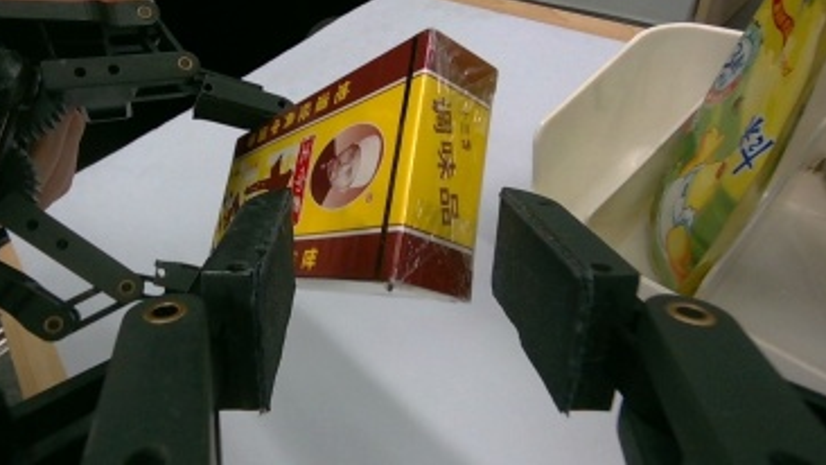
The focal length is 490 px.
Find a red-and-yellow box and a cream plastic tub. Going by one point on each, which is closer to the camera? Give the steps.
Red-and-yellow box: pixel (375, 150), depth ≈ 11.5 cm
Cream plastic tub: pixel (601, 138), depth ≈ 29.0 cm
Depths: 11.5 < 29.0
Closer to the camera: red-and-yellow box
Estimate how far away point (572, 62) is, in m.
0.425
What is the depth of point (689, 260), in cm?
20.7
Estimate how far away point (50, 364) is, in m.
0.328
